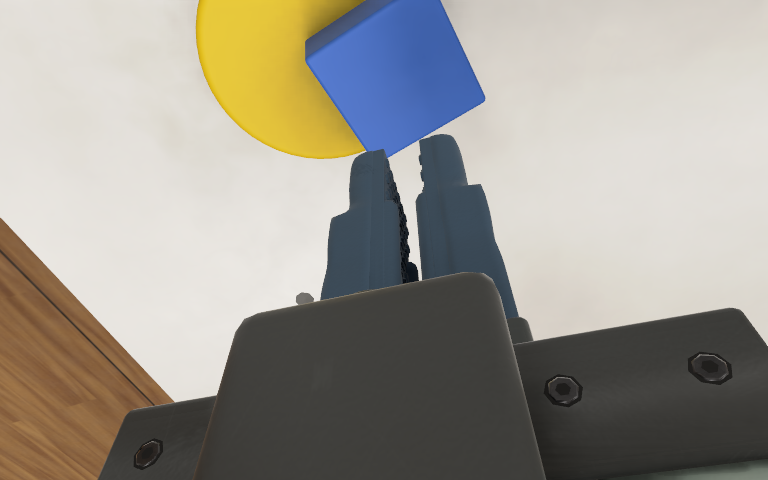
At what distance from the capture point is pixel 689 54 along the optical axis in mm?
326

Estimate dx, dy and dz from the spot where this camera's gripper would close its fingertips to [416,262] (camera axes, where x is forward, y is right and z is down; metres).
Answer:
(0.247, 0.017, 0.036)

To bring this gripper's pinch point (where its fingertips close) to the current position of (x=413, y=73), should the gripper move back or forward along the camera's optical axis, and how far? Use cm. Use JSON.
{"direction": "forward", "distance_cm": 4.3}

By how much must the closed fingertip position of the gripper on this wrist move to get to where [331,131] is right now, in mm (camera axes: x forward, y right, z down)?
(82, -34, -33)

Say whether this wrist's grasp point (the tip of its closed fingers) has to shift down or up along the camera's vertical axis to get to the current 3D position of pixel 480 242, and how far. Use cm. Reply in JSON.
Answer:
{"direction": "down", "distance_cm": 1.9}

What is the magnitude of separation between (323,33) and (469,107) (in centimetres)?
6.7

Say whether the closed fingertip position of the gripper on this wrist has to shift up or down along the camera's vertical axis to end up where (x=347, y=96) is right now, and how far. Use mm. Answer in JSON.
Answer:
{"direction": "up", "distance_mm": 39}

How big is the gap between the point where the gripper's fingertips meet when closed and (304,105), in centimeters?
9.5

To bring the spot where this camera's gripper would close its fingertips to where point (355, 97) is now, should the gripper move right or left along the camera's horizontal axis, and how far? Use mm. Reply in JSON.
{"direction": "left", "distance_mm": 20}

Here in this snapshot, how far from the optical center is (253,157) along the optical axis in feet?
1.085

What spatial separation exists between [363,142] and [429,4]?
0.060 meters

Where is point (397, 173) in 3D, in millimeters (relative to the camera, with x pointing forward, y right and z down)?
(352, 9, -46)

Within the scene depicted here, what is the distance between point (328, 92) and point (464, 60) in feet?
0.182

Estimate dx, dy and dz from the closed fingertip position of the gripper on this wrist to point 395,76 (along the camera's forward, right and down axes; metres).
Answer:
(0.043, -0.004, -0.047)

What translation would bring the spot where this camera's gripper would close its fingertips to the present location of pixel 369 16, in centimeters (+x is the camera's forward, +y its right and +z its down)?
(3.0, -1.4, -6.4)

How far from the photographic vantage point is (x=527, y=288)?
1.439 feet

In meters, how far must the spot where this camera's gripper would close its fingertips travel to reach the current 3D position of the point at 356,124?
0.064

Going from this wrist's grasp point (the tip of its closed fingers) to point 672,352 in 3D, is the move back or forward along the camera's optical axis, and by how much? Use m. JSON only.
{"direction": "back", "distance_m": 0.091}

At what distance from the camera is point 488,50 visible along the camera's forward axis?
0.308 m

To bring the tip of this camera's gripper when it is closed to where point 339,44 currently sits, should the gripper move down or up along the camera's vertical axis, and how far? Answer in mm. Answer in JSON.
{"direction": "up", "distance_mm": 55}
